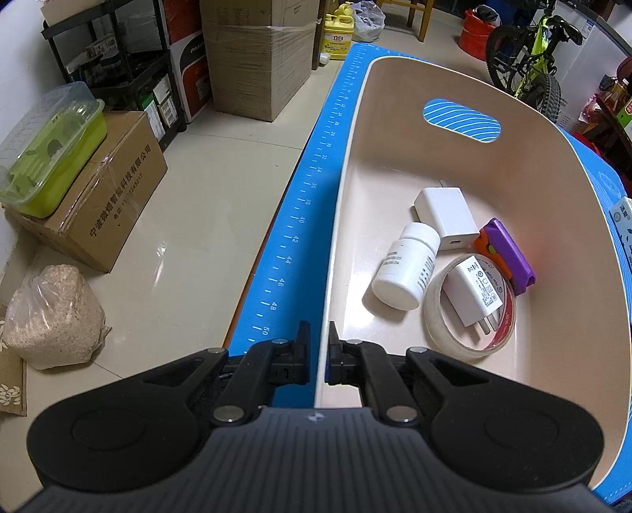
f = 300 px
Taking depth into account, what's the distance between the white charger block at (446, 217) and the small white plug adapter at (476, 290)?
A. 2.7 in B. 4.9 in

A. 2.7 in

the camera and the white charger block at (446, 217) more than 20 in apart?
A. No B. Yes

A. No

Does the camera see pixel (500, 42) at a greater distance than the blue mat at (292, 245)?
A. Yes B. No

A. Yes

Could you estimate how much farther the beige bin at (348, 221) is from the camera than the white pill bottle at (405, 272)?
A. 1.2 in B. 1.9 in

B. 1.9 in

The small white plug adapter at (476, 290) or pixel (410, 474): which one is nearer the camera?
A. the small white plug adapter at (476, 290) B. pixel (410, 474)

B. pixel (410, 474)

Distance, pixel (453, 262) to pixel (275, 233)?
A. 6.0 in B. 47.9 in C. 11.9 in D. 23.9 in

A. 6.0 in

